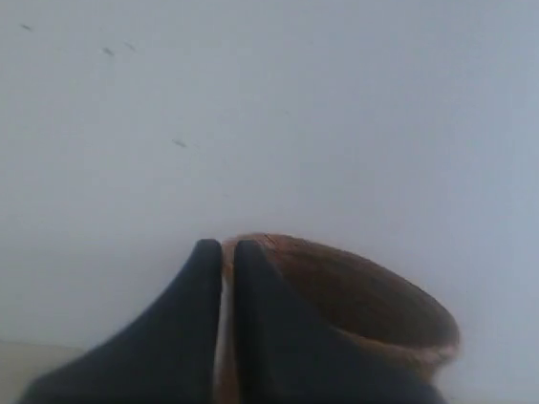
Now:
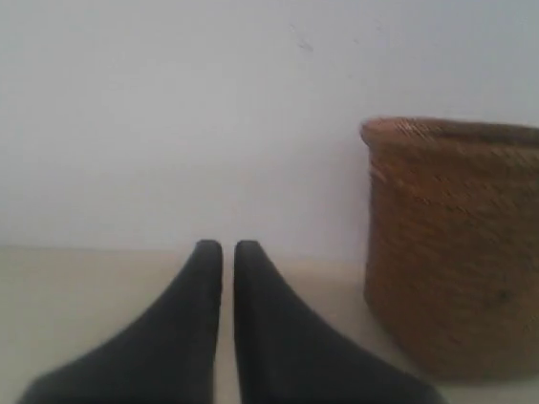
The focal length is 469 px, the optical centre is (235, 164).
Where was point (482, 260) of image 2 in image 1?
out of view
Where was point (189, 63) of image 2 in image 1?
[60, 149]
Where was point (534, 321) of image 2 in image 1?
out of view
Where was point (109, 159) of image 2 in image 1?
out of view
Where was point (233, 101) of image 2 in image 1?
[102, 194]
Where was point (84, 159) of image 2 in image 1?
out of view
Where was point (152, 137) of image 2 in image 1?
[5, 217]
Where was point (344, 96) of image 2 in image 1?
[215, 206]
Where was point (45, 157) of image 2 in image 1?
out of view
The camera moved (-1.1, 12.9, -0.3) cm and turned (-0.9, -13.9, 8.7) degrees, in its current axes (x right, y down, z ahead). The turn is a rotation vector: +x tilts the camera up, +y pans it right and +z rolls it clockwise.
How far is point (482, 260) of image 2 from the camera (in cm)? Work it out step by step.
Match in image 1: out of view, so can't triangulate
Depth ~ 41.1 cm
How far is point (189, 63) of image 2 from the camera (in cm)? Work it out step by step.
Match in image 1: (60, 149)
Lens distortion: small
With the camera's turn undone = (60, 149) rotated by (0.9, 13.9, -8.7) degrees = (180, 159)
Parallax in y = 159 - 63 = 96 px
Pixels from centre = 159 - 164 = -5 px
Depth = (focal length * move down - pixels from centre * move ahead) / parallax = (469 * 12.9 - (-5) * (-0.3)) / 96 = (6050.1 - 1.5) / 96 = 6048.6 / 96 = 63.0 cm
